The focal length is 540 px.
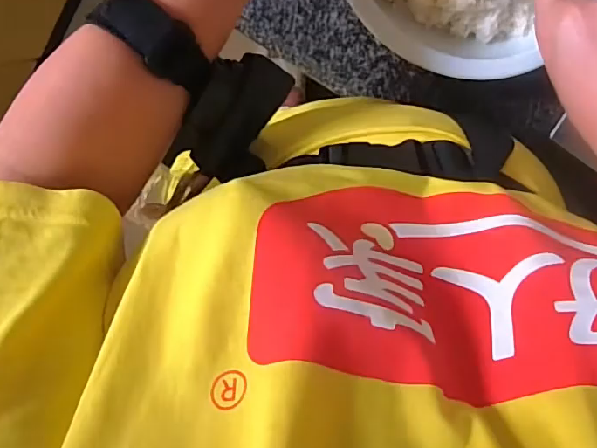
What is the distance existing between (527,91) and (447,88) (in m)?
0.076

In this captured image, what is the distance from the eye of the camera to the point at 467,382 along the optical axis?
18.3 centimetres

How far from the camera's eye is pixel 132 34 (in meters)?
0.232

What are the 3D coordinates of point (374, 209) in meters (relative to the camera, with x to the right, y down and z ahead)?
(0.033, -0.006, 0.231)

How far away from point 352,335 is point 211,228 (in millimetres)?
66

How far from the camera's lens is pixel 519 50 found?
0.370 metres

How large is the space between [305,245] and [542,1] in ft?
0.805

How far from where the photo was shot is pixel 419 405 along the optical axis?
16.2 cm

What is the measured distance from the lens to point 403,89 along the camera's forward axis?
1.443 feet

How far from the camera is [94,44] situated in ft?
0.753

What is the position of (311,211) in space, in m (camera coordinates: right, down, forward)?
(0.005, -0.005, 0.212)

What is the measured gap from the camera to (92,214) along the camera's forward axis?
0.709 ft

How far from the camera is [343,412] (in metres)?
0.159

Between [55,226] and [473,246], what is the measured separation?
0.577 ft

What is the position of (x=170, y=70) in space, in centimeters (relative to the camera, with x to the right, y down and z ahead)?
(-6.3, -7.1, 24.6)

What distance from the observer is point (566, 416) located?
0.509 ft
